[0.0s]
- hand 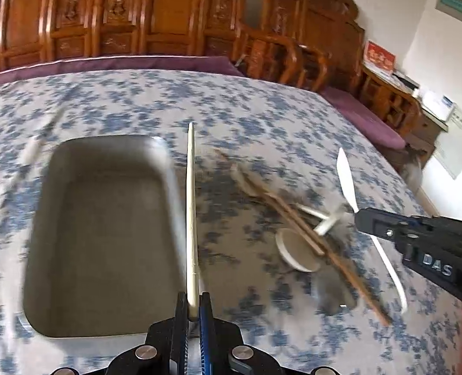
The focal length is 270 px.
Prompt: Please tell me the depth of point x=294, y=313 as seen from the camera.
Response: Approximately 8.8 inches.

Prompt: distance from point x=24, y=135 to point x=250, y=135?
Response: They're about 14.5 inches apart.

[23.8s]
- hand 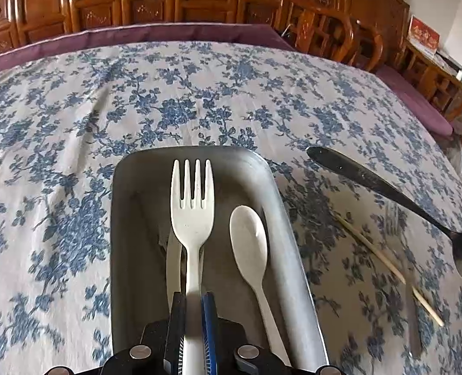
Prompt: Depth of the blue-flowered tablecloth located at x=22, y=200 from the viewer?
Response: It's about 8.3 inches away.

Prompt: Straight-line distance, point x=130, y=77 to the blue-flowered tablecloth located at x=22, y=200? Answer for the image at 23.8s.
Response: Around 10.3 inches, point to point.

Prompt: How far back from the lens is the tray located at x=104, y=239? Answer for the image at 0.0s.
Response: 8.9 inches or so.

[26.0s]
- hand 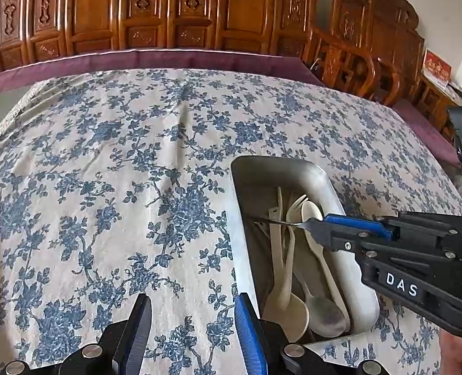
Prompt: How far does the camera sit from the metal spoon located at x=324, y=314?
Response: Depth: 8.9 inches.

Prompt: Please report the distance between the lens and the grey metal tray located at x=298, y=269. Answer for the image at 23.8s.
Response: Roughly 6.4 inches from the viewpoint.

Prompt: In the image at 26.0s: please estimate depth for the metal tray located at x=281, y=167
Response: The camera is 12.9 inches from the metal tray located at x=281, y=167.

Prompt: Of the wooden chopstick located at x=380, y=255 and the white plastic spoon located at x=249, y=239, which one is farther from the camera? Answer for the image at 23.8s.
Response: It's the wooden chopstick.

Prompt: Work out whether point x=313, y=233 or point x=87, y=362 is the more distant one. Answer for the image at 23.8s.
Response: My answer is point x=313, y=233.

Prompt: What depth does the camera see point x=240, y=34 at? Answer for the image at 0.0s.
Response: It's about 45.2 inches away.

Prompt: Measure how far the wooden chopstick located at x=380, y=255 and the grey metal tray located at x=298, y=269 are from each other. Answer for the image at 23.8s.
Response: It's about 5.7 inches.

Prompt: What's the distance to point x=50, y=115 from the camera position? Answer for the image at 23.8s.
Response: Its depth is about 11.9 inches.

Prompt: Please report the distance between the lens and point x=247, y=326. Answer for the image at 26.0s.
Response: The camera is 3.6 inches from point x=247, y=326.

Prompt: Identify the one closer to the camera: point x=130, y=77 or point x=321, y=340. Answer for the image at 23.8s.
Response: Point x=321, y=340 is the nearer one.

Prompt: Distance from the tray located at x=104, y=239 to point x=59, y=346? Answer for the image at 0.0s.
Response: Around 4.7 inches.

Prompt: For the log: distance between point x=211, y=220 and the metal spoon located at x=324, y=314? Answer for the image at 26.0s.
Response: My estimate is 6.3 inches.

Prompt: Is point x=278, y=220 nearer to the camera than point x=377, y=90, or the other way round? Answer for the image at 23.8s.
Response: That's point x=278, y=220.

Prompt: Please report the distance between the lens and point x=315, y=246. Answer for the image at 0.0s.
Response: Roughly 10.8 inches.

